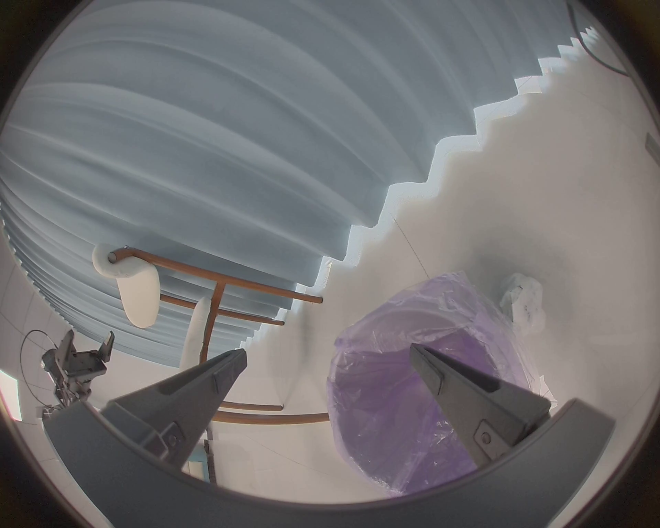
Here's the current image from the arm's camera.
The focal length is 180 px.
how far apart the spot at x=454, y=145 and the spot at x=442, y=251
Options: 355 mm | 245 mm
355 mm
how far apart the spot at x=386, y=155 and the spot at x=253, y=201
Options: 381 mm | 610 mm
381 mm
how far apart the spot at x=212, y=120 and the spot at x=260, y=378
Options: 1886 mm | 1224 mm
1224 mm
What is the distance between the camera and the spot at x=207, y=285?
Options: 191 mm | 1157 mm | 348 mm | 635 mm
635 mm
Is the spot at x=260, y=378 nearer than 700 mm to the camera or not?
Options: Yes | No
No
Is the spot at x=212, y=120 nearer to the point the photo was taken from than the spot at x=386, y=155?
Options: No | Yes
Yes
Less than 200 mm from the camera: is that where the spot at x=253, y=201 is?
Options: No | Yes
No
